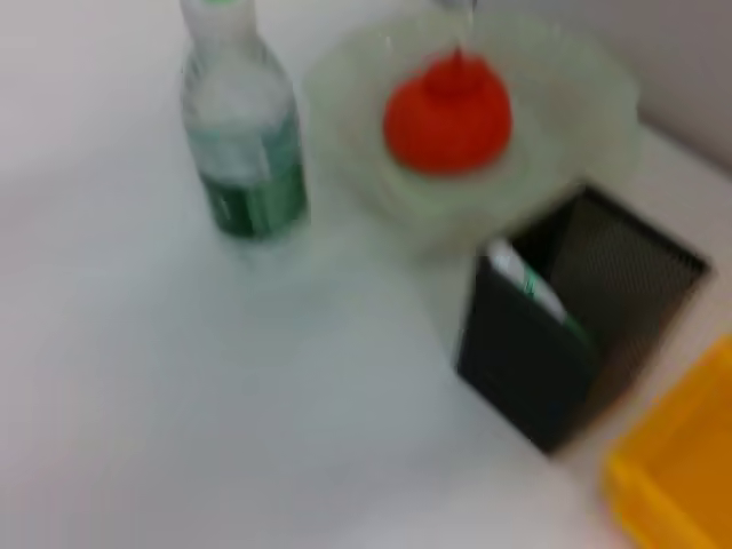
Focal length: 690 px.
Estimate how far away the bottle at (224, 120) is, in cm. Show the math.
Actual size ≈ 5.8 cm
Endpoints: (184, 124), (296, 113)
Size in the image = √((296 - 184)² + (124 - 113)²) = 113 px
Depth = focal length · actual size / size in the image = 690 · 5.8 / 113 = 35.4 cm
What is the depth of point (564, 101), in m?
0.497
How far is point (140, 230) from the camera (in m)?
0.474
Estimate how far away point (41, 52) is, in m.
0.617
